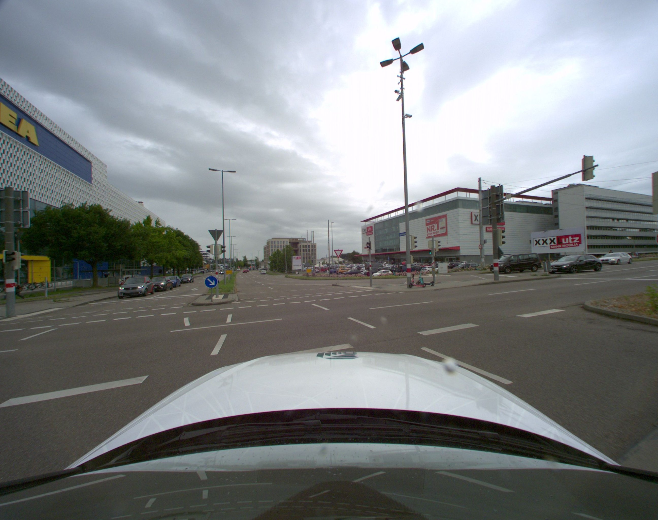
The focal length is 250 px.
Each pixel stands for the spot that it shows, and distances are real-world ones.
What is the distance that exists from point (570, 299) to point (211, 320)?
38.0ft

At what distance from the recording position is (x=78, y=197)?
2251 inches

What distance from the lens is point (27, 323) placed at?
9626 millimetres

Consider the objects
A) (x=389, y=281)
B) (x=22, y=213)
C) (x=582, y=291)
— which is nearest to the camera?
(x=582, y=291)

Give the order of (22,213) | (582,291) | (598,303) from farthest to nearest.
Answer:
(22,213), (582,291), (598,303)

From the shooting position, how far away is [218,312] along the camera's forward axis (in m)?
9.60

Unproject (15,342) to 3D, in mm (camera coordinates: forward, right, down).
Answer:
(6498, -8410, 2181)

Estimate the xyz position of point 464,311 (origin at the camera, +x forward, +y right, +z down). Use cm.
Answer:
(705, 375, 151)

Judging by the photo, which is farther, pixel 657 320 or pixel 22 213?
pixel 22 213

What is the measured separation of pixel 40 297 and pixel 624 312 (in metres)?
41.7

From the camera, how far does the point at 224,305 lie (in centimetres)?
1145

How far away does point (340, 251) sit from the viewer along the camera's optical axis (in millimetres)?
21726

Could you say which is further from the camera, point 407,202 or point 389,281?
point 389,281

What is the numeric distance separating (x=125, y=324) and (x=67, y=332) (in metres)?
1.33

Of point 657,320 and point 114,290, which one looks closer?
point 657,320

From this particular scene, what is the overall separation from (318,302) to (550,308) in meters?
7.91

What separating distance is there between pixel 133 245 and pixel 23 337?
31.1 m

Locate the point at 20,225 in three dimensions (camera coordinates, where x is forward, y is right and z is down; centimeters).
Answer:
(1238, -1573, -162)

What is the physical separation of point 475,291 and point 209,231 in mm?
14906

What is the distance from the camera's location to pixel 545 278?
641 inches

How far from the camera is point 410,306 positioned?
27.9 ft

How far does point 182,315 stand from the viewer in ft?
30.4

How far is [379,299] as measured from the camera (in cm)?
1069
